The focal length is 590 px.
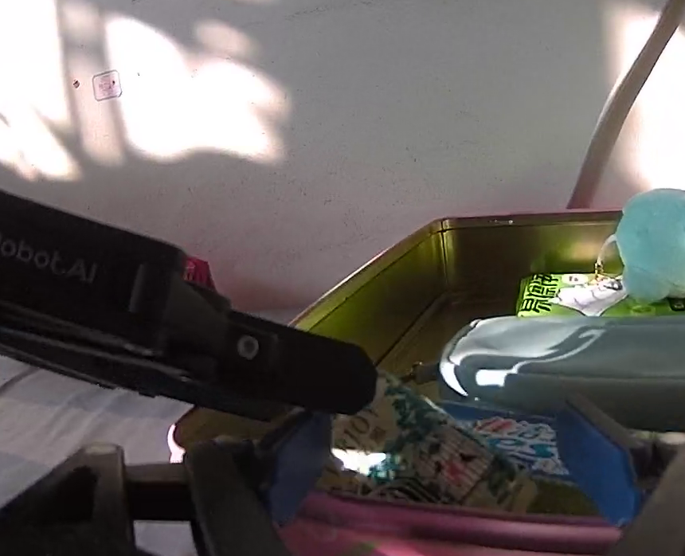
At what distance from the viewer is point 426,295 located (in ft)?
1.343

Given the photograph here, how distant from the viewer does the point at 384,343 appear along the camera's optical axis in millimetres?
352

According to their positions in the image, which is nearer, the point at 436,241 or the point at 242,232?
the point at 436,241

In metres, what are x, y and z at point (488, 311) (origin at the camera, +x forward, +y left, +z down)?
(0.399, -0.100, 0.023)

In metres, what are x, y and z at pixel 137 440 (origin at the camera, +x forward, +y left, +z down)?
(0.323, 0.122, 0.093)

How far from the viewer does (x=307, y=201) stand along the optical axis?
1.549ft

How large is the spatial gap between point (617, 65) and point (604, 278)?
0.152 metres

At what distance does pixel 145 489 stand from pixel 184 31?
0.447 meters

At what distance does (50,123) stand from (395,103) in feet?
1.152

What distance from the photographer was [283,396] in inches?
4.93

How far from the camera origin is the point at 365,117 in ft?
1.422

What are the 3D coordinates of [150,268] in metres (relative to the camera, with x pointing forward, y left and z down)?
(0.097, 0.033, -0.001)

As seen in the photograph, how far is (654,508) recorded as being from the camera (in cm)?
6.5

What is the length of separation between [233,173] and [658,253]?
0.333 metres

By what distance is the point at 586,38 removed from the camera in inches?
14.29

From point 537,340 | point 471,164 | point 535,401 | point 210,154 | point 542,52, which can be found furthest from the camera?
point 210,154

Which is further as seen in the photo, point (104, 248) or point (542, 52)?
point (542, 52)

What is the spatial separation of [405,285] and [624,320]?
144 millimetres

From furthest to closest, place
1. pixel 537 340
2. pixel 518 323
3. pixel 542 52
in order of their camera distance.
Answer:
pixel 542 52 → pixel 518 323 → pixel 537 340

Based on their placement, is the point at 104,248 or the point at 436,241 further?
the point at 436,241

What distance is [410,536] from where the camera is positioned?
0.383ft

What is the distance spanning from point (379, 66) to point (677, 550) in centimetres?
40.7

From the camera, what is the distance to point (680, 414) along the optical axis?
20.2 cm
